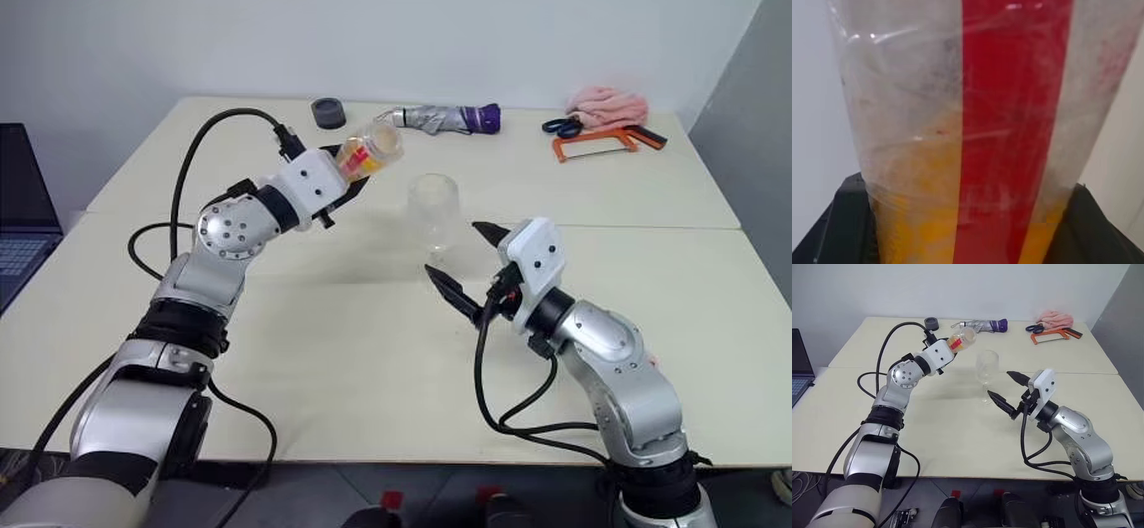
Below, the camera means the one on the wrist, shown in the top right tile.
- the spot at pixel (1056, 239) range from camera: 7 cm
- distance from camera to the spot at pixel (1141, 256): 7 cm
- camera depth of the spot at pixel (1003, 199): 6 cm
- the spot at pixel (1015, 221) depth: 7 cm
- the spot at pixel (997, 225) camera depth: 7 cm
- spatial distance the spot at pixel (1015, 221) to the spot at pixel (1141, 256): 2 cm
